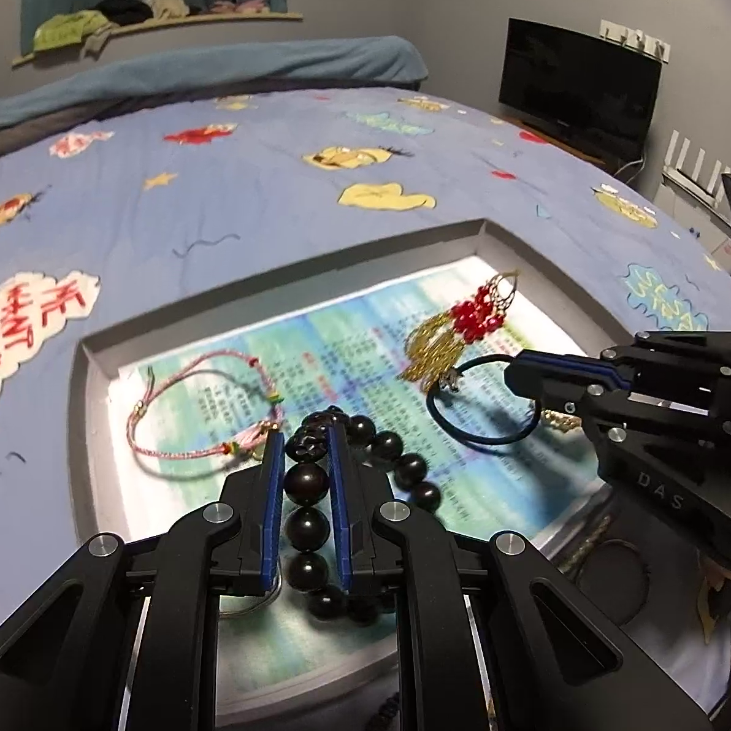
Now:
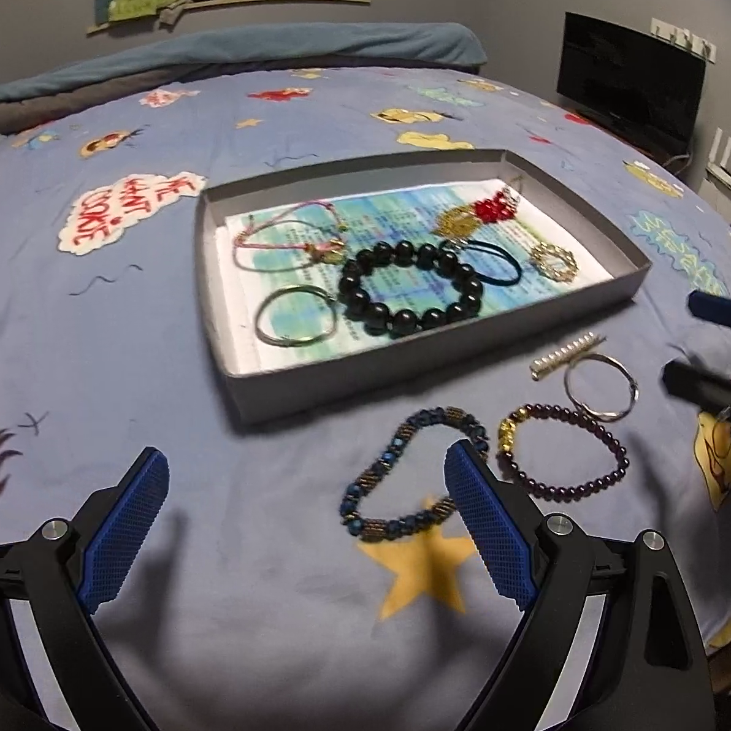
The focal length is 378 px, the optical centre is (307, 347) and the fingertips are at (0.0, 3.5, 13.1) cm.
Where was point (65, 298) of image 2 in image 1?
out of view
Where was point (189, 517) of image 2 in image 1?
out of view
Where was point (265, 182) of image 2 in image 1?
[168, 316]
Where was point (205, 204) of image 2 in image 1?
[87, 360]
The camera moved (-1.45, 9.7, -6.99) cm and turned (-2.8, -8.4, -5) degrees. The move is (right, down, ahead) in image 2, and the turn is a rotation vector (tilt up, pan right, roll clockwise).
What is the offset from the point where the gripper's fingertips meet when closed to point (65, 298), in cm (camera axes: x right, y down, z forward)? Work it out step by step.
Match in image 1: out of view, so can't triangulate
Depth ≈ 23.3 cm
Right of the camera ≈ -17.6 cm
Down from the camera ≈ -3.5 cm
From the fingertips = (right, down, depth) − fingertips = (-17.6, -3.5, 23.3) − (0.0, 3.5, 13.1) = (-17.6, -7.0, 10.2) cm
Between the fingers? no
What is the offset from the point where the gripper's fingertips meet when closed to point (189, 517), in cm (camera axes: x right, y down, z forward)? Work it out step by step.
Match in image 1: out of view, so can't triangulate
Depth ≈ 13.7 cm
Right of the camera ≈ -4.8 cm
Down from the camera ≈ 6.9 cm
From the fingertips = (right, down, depth) − fingertips = (-4.8, 6.9, 13.7) − (0.0, 3.5, 13.1) = (-4.8, 3.4, 0.6) cm
Between the fingers? no
